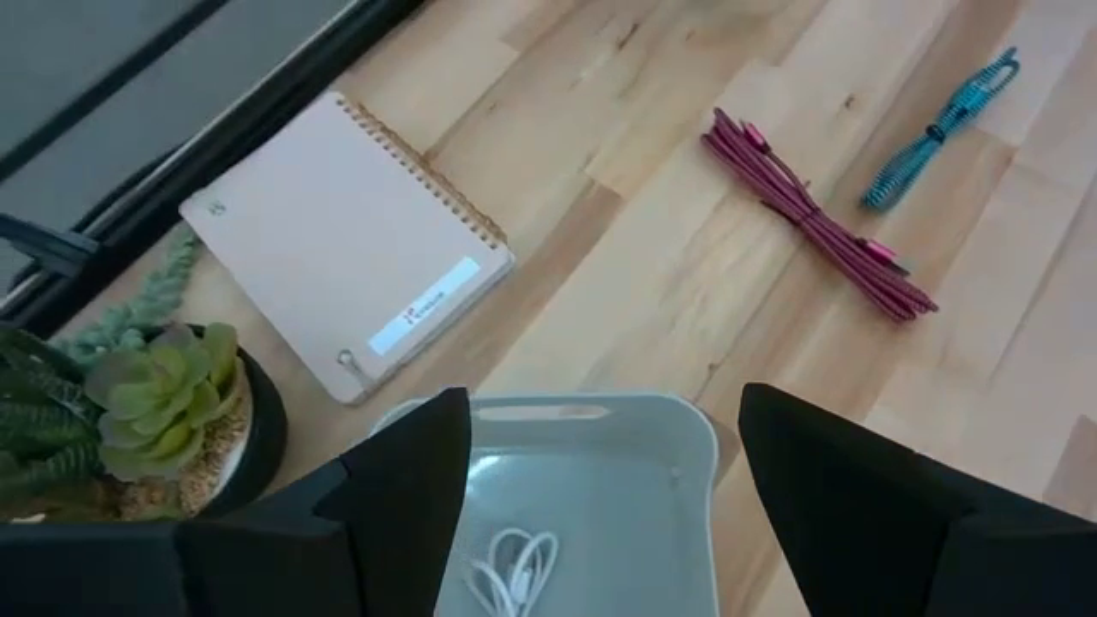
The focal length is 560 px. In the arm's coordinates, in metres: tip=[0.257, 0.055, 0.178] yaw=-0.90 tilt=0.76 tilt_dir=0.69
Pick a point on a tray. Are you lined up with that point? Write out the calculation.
Tray: at (592, 465)
Spot straight below the gripper: (580, 498)
Gap right in the image ≈ 0.006 m
Gap up in the image ≈ 0.017 m
Image right, in the arm's axes = (cos(yaw), sin(yaw)) = (cos(-0.90), sin(-0.90)) = (0.622, -0.783)
Image up, in the arm's axes = (-sin(yaw), cos(yaw)) = (0.783, 0.622)
Move = gap right × image right + gap up × image up = 0.006 × (0.622, -0.783) + 0.017 × (0.783, 0.622) = (0.017, 0.006) m
Target = tip + move = (0.257, 0.055) + (0.017, 0.006) = (0.274, 0.061) m
Length of the move = √(0.017² + 0.006²) = 0.018 m
Lined up (within 0.02 m)? 0.018 < 0.02, so yes
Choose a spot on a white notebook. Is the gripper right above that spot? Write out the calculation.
White notebook: at (360, 251)
Spot straight below the gripper: (580, 498)
Gap right in the image ≈ -0.132 m
Gap up in the image ≈ 0.144 m
Image right, in the arm's axes = (cos(yaw), sin(yaw)) = (cos(-0.90), sin(-0.90)) = (0.622, -0.783)
Image up, in the arm's axes = (-sin(yaw), cos(yaw)) = (0.783, 0.622)
Move = gap right × image right + gap up × image up = -0.132 × (0.622, -0.783) + 0.144 × (0.783, 0.622) = (0.031, 0.193) m
Target = tip + move = (0.257, 0.055) + (0.031, 0.193) = (0.288, 0.248) m
Length of the move = √(0.031² + 0.193²) = 0.195 m
Lined up (within 0.02 m)? 0.195 ≥ 0.02, so no
